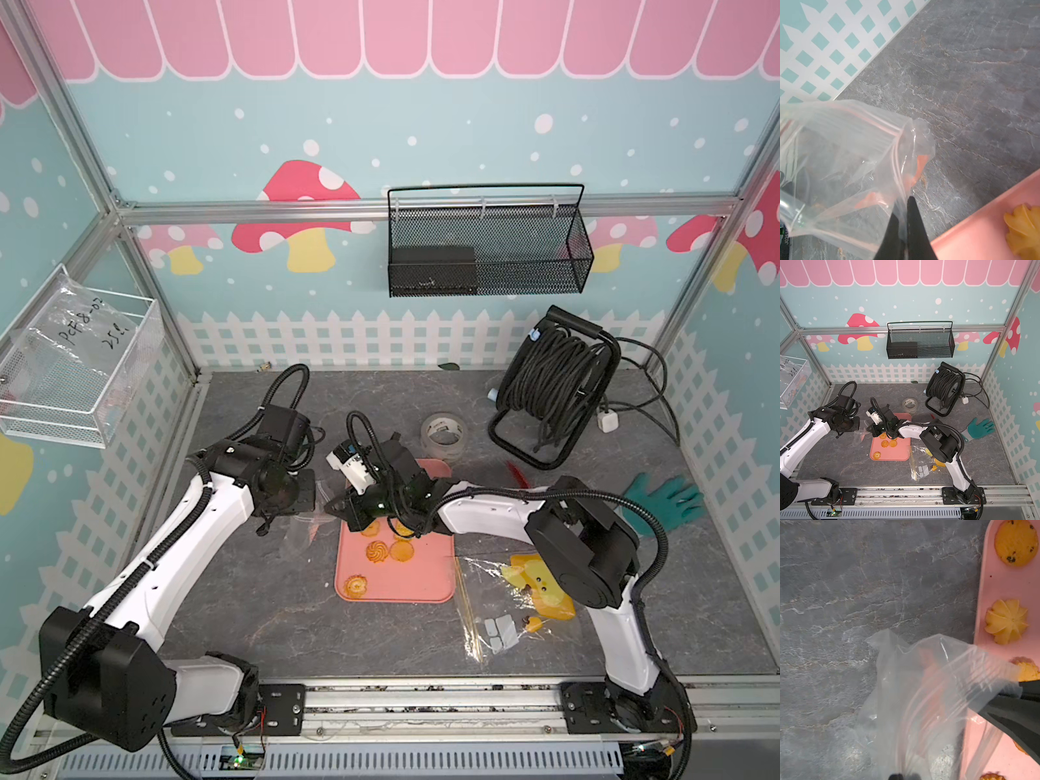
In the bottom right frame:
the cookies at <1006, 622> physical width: 4.0 centimetres
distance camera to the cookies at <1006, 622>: 22.9 centimetres
